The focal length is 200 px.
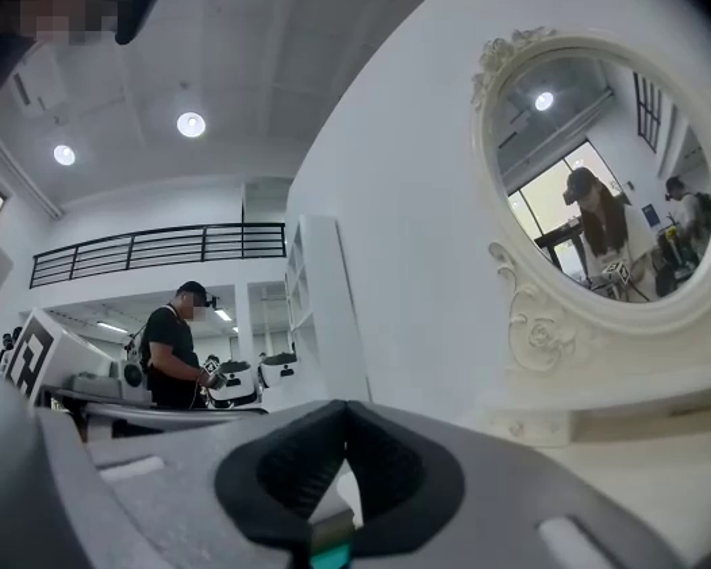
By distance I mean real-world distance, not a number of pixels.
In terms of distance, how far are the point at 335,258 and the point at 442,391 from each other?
0.95 m

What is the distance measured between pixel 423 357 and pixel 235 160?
15.815 ft

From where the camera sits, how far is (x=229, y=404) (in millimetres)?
1827

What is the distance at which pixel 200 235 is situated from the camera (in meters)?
3.15

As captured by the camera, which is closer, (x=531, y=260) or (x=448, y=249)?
(x=531, y=260)

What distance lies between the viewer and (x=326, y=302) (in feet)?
3.78

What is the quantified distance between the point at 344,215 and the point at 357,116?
62.3 centimetres

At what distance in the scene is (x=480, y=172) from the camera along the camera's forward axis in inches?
17.32

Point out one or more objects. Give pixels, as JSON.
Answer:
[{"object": "mirror", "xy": [604, 187]}]

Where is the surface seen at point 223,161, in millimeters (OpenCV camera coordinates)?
(-2640, -2563, 3423)

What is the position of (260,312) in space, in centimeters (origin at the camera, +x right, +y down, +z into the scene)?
(-202.2, 58.3, 404.6)

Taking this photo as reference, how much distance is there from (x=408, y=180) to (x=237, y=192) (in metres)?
4.37

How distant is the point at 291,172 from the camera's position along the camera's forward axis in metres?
4.00

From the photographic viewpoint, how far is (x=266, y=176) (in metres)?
3.81

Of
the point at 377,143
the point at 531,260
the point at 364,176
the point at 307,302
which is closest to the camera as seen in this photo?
the point at 531,260

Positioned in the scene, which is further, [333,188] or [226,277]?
[226,277]

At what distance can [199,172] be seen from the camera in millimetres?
3255

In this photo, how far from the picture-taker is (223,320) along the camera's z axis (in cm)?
386.8
